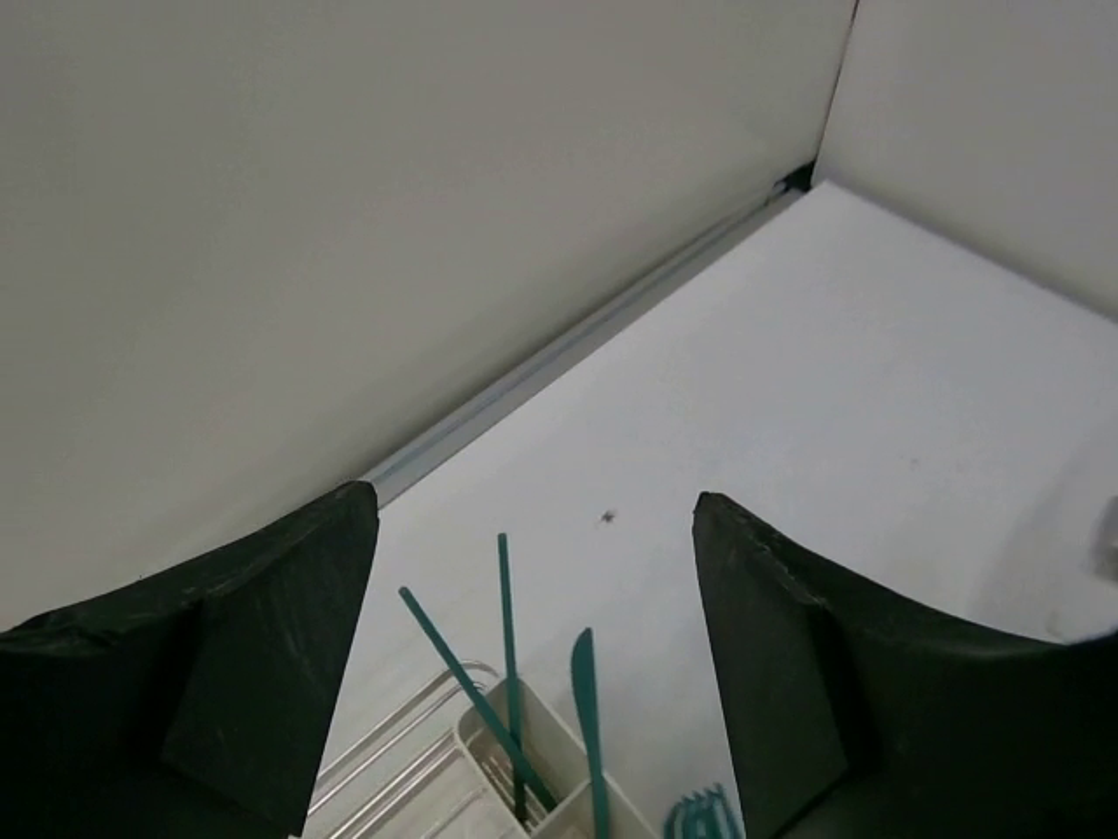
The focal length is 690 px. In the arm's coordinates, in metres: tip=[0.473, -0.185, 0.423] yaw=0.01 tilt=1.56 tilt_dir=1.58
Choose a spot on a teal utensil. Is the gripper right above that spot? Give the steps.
Teal utensil: at (584, 682)
Where the gripper would land: (576, 759)
Error right in the picture ≈ 0.006 m
Error up in the picture ≈ 0.019 m
Picture right, in the arm's axes = (cos(yaw), sin(yaw)) = (cos(0.01), sin(0.01)) = (1.000, 0.010)
Picture up, in the arm's axes = (-sin(yaw), cos(yaw)) = (-0.010, 1.000)
Move = error right × picture right + error up × picture up = 0.006 × (1.000, 0.010) + 0.019 × (-0.010, 1.000) = (0.006, 0.019) m
Goal = tip + move = (0.473, -0.185) + (0.006, 0.019) = (0.479, -0.166) m
Distance to move = √(0.006² + 0.019²) = 0.01992 m
Lined up (within 0.02 m)? 0.01992 < 0.02, so yes
